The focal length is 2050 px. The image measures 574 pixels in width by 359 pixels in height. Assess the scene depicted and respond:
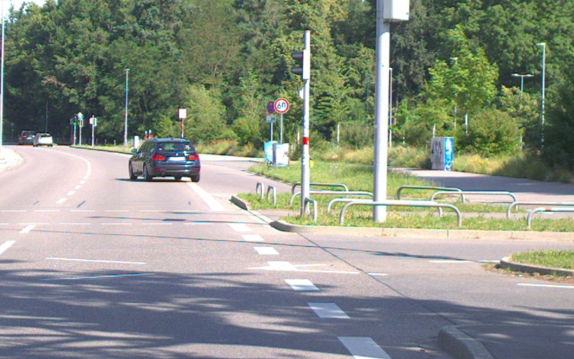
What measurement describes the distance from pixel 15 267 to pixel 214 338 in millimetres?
8026

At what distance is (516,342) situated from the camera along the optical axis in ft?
47.0

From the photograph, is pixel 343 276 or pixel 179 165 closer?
pixel 343 276

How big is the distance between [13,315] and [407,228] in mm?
15558

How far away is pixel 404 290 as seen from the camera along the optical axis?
20.2 m

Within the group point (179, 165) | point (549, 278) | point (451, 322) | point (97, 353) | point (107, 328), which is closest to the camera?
point (97, 353)

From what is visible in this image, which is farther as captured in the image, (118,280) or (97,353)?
(118,280)

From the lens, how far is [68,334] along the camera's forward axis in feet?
50.1

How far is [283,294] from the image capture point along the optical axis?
63.7 ft

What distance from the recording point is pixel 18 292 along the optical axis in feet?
63.2

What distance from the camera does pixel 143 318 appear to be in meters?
16.9

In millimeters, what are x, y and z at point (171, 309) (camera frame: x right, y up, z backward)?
(-995, -1117, -17681)

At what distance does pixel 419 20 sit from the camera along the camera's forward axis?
33.2 metres

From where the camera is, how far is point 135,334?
15.4 m

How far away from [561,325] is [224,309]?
2898 millimetres

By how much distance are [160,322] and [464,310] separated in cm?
302

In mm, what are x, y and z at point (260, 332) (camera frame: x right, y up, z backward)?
(-202, -1171, -15809)

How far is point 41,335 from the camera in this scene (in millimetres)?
15235

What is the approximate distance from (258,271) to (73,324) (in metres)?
6.59

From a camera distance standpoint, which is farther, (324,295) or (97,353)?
(324,295)

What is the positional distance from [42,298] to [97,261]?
5685 mm

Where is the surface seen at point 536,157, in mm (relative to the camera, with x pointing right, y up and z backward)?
(9268, 829, -76543)

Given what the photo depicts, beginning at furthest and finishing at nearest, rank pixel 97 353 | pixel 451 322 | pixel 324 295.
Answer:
pixel 324 295, pixel 451 322, pixel 97 353
